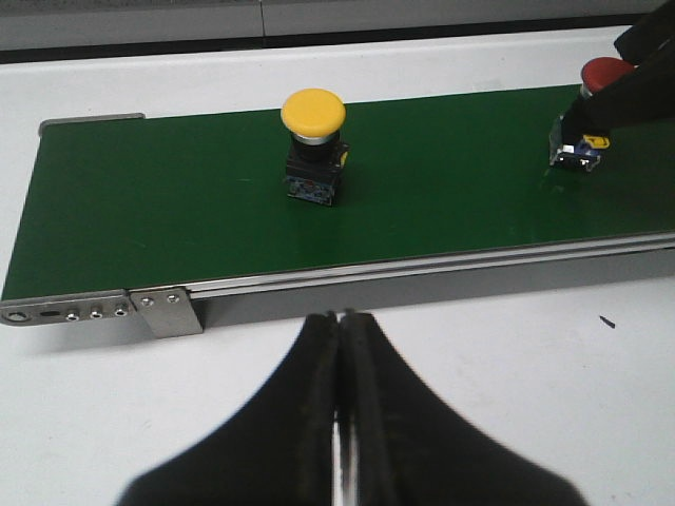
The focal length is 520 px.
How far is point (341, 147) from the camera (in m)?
0.33
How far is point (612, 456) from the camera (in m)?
0.34
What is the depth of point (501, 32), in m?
0.59
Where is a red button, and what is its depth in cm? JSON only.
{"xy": [603, 71], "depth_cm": 32.5}
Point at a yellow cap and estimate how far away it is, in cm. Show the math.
Position in the image: (312, 113)
Opposite edges: (282, 112), (345, 112)
Apparent span = 345 - 282 = 63 px
Real span: about 3.6 cm
Distance = focal length * real span / apparent span = 520 * 3.6 / 63 = 29.7 cm
